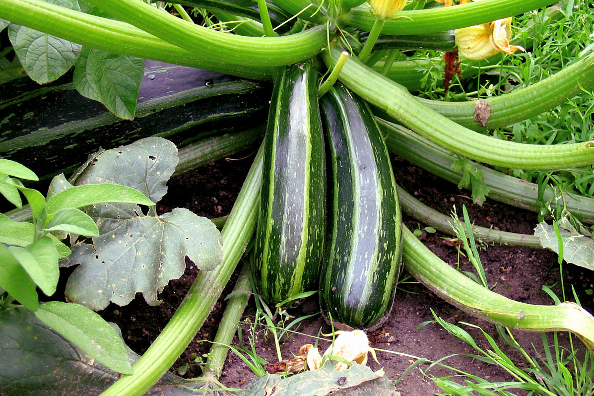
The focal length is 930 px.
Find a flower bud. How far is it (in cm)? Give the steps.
Pixel: (485, 39)
Edge pixels: (455, 43), (511, 35)
Apparent size = √((511 - 455)² + (43 - 35)²) = 57 px
Physical size ≈ 5.8 cm
Distance from the camera = focal length · physical size / apparent size = 930 · 5.8 / 57 = 94.6 cm
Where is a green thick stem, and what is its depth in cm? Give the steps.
Pixel: (449, 225)
Edge pixels: (400, 204), (540, 247)
Apparent size = √((540 - 400)² + (247 - 204)²) = 146 px
Physical size ≈ 15.9 cm
Distance from the camera = focal length · physical size / apparent size = 930 · 15.9 / 146 = 101.3 cm
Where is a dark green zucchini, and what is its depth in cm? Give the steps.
Pixel: (358, 216)
Edge pixels: (343, 87), (364, 327)
Apparent size = √((364 - 343)² + (327 - 87)²) = 241 px
Physical size ≈ 23.6 cm
Distance from the camera = focal length · physical size / apparent size = 930 · 23.6 / 241 = 91.1 cm
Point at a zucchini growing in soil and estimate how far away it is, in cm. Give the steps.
Pixel: (292, 189)
Edge pixels: (286, 298), (298, 65)
Apparent size = √((298 - 286)² + (298 - 65)²) = 233 px
Physical size ≈ 22.7 cm
Distance from the camera = focal length · physical size / apparent size = 930 · 22.7 / 233 = 90.6 cm
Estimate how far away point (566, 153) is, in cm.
89.0
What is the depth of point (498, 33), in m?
0.94
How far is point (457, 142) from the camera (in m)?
0.92
